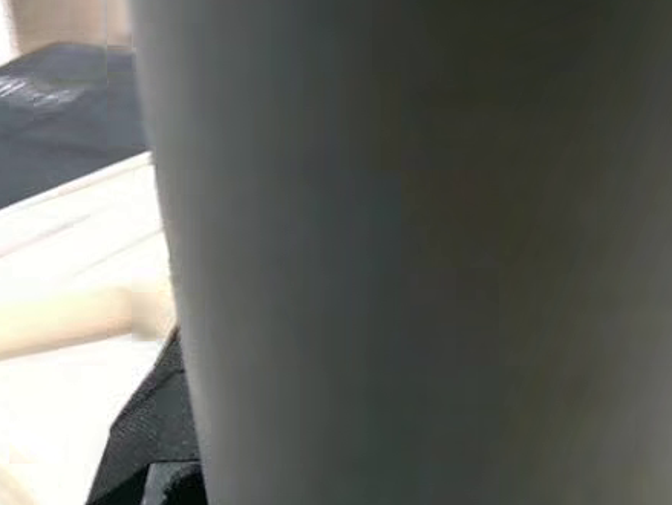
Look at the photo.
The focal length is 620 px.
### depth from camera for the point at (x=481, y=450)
Approx. 2.0 inches

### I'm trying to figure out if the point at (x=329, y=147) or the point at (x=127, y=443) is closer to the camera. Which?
The point at (x=329, y=147)

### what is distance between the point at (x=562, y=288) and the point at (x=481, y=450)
Approx. 0.6 inches

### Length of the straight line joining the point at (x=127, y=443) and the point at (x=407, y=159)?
Approx. 1.9 inches

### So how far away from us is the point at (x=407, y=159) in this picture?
Approx. 1.6 inches

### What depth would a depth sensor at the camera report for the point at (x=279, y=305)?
Approx. 1.9 inches

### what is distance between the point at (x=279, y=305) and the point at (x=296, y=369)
Approx. 0.2 inches

